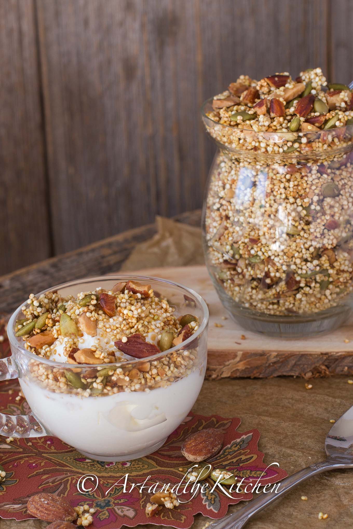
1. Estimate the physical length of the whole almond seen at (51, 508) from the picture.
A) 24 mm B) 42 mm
A) 24 mm
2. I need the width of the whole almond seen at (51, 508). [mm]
13 mm
